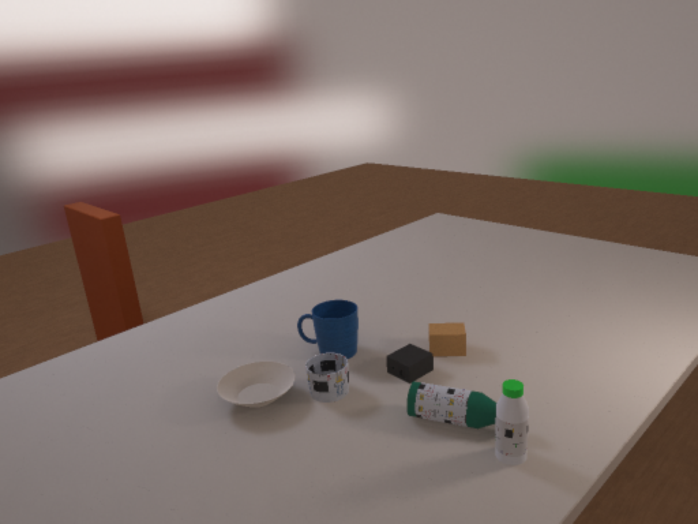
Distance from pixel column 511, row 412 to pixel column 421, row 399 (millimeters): 169 mm
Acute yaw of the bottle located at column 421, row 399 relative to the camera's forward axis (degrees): 65 deg
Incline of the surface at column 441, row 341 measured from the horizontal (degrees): 88 deg
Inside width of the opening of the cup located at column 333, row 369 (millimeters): 76 mm
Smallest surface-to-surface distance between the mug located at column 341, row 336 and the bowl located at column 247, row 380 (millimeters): 100 mm
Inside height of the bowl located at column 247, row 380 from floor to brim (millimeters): 29 mm
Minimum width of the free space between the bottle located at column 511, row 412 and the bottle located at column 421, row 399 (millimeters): 19 mm
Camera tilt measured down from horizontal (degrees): 20 deg
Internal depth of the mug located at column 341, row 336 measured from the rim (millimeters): 99 mm
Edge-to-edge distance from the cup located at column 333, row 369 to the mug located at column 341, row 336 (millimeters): 65 mm
